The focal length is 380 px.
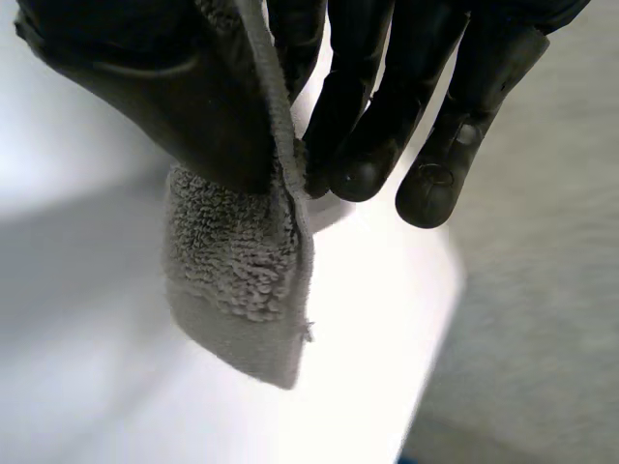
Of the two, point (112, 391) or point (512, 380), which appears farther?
point (512, 380)

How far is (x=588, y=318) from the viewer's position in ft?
2.08

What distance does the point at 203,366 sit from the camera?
256 mm

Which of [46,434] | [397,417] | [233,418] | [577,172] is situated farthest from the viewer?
[577,172]

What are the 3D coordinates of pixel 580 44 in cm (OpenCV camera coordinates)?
(37.2, -24.9, 51.1)

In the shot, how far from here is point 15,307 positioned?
192 millimetres

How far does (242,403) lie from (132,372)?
85 mm

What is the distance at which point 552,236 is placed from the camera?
24.20 inches

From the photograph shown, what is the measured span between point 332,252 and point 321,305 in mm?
66

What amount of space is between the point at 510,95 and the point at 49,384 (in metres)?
0.65

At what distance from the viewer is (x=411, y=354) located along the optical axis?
0.48 meters

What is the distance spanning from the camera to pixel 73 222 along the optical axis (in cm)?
22.4

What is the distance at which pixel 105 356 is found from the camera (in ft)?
0.71

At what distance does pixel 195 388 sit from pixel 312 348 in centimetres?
12.3

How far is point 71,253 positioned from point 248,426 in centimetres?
16.7

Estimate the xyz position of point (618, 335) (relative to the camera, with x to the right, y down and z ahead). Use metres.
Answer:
(0.514, 0.176, 0.620)

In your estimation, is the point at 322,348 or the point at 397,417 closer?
the point at 322,348

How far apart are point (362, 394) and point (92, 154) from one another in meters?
0.32

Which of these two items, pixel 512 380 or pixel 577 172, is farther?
pixel 512 380

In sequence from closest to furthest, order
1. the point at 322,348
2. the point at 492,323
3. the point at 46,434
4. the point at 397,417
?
the point at 46,434, the point at 322,348, the point at 397,417, the point at 492,323

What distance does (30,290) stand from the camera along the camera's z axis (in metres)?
0.20

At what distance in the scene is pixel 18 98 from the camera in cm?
21.8

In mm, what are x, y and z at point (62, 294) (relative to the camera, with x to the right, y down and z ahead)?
(-135, 36, 209)
